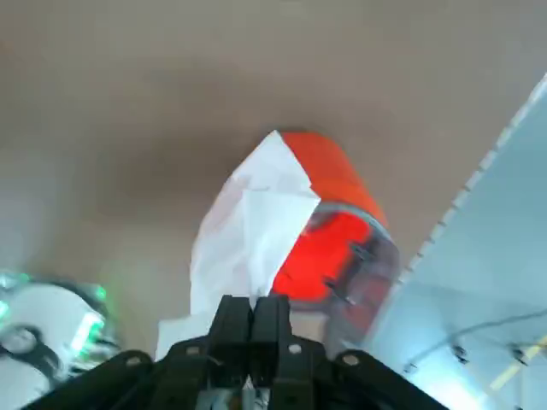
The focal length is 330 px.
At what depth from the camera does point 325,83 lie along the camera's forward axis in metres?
0.47

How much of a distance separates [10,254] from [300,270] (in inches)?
19.81

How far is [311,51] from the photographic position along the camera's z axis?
442mm

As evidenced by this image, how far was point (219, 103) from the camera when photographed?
0.47 metres

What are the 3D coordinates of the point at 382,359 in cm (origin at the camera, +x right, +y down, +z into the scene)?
(69.9, 99.2, 216.1)

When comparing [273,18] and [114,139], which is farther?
[114,139]

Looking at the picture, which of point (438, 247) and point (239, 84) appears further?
point (438, 247)

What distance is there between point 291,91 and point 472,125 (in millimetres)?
294

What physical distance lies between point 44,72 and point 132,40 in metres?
0.13

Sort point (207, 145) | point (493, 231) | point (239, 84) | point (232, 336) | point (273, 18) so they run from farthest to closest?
1. point (493, 231)
2. point (207, 145)
3. point (239, 84)
4. point (273, 18)
5. point (232, 336)

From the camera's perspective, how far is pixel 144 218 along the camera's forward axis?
553 millimetres

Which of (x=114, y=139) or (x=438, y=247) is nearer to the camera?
(x=114, y=139)

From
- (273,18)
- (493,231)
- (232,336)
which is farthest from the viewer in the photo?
(493,231)

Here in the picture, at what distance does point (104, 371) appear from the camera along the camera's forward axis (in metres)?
0.09

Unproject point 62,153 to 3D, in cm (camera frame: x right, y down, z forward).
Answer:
(-31.5, -8.2, 48.4)

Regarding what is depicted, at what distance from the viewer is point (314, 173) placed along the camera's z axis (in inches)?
14.60

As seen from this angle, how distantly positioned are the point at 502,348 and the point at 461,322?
491 millimetres

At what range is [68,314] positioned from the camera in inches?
23.23

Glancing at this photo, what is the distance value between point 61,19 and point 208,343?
0.47 metres

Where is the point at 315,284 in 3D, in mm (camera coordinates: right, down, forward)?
(54, 104, 450)

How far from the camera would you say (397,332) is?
202.6 centimetres

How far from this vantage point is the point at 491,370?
234.6cm

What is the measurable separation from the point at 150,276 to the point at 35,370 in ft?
0.71
